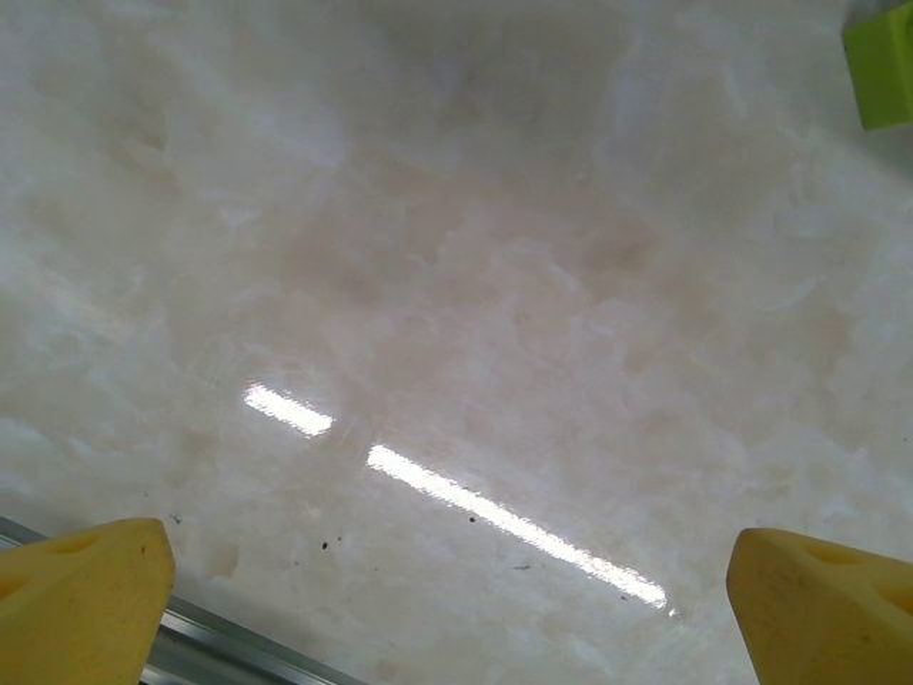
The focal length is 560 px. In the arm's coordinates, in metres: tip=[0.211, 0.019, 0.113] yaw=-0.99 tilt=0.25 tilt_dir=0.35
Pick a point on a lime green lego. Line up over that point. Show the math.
Lime green lego: at (879, 43)
Where the gripper would land: (434, 382)
Error right in the picture ≈ 0.129 m
Error up in the picture ≈ 0.107 m
Picture right, in the arm's axes = (cos(yaw), sin(yaw)) = (cos(-0.99), sin(-0.99)) = (0.549, -0.836)
Picture up, in the arm's axes = (-sin(yaw), cos(yaw)) = (0.836, 0.549)
Move = error right × picture right + error up × picture up = 0.129 × (0.549, -0.836) + 0.107 × (0.836, 0.549) = (0.160, -0.049) m
New position = tip + move = (0.211, 0.019) + (0.160, -0.049) = (0.371, -0.030) m
Length of the move = √(0.160² + (-0.049)²) = 0.167 m
Lined up before moving (within 0.02 m)? 0.167 ≥ 0.02, so no
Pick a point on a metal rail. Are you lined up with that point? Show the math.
Metal rail: at (201, 648)
Where the gripper would land: (434, 382)
Error right in the picture ≈ -0.092 m
Error up in the picture ≈ -0.111 m
Picture right, in the arm's axes = (cos(yaw), sin(yaw)) = (cos(-0.99), sin(-0.99)) = (0.549, -0.836)
Picture up, in the arm's axes = (-sin(yaw), cos(yaw)) = (0.836, 0.549)
Move = error right × picture right + error up × picture up = -0.092 × (0.549, -0.836) + (-0.111) × (0.836, 0.549) = (-0.143, 0.016) m
New position = tip + move = (0.211, 0.019) + (-0.143, 0.016) = (0.068, 0.035) m
Length of the move = √((-0.143)² + 0.016²) = 0.144 m
Lined up (within 0.02 m)? 0.144 ≥ 0.02, so no
